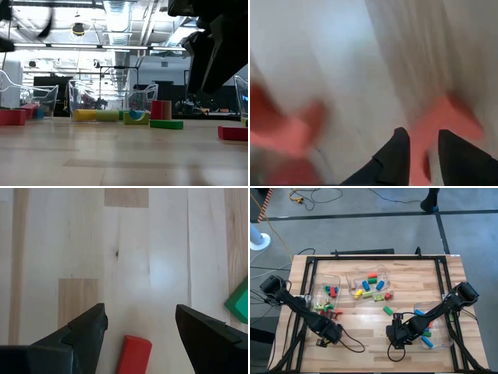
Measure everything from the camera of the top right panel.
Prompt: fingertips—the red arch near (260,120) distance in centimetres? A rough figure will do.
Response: 12

